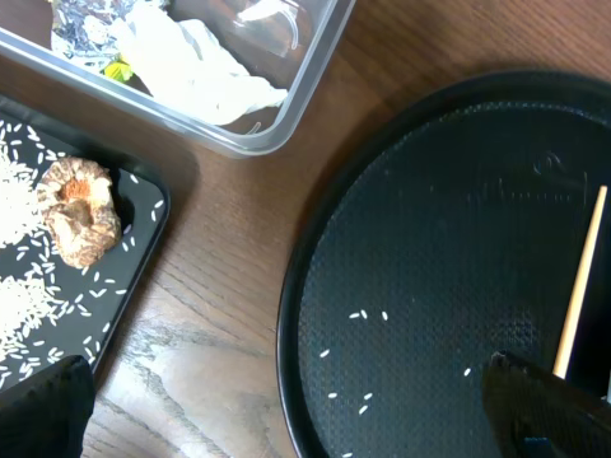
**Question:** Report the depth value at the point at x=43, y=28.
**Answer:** ~24.9 centimetres

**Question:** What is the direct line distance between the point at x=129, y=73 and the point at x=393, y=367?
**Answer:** ~25.5 centimetres

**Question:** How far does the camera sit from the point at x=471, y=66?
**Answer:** ~29.9 centimetres

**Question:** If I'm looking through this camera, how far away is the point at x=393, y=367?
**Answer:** ~28.4 centimetres

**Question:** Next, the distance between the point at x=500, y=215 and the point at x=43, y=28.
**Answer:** ~32.6 centimetres

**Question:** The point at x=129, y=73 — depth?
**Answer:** ~24.4 centimetres

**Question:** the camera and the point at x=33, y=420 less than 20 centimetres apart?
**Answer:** yes

